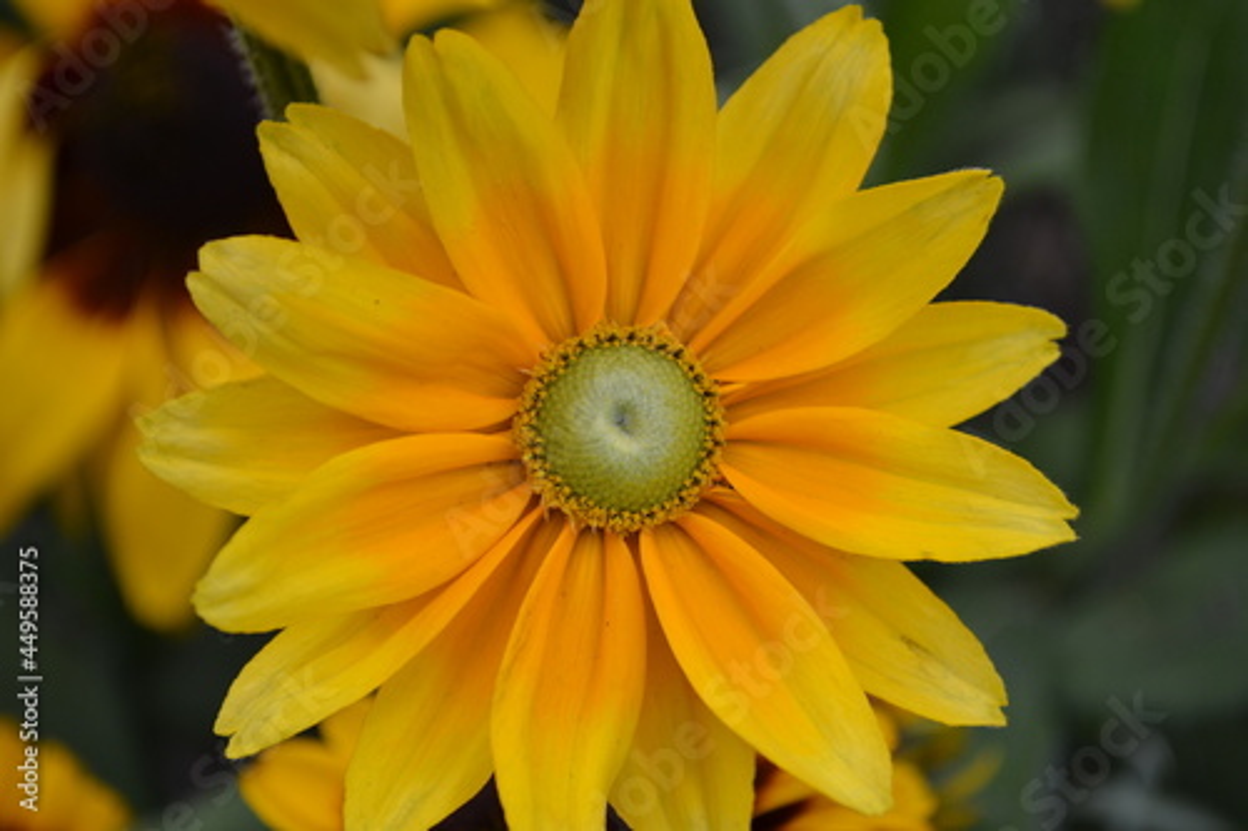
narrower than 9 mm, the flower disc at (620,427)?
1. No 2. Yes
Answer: 1
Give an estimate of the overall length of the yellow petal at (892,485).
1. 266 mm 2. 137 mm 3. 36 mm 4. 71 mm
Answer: 3
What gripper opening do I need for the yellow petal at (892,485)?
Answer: 14 mm
